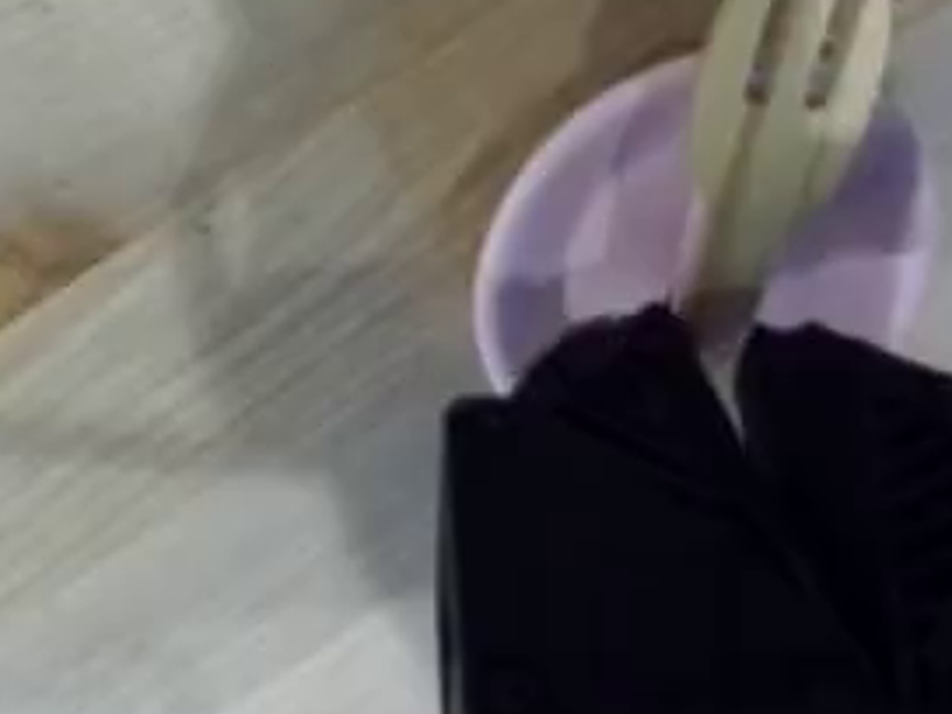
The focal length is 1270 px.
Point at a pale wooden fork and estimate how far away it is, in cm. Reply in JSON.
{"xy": [796, 54], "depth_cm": 19.2}
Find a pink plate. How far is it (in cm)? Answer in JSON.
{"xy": [593, 229], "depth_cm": 20.9}
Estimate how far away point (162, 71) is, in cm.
18.9
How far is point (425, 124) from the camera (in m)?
0.20
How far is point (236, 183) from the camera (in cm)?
20.0
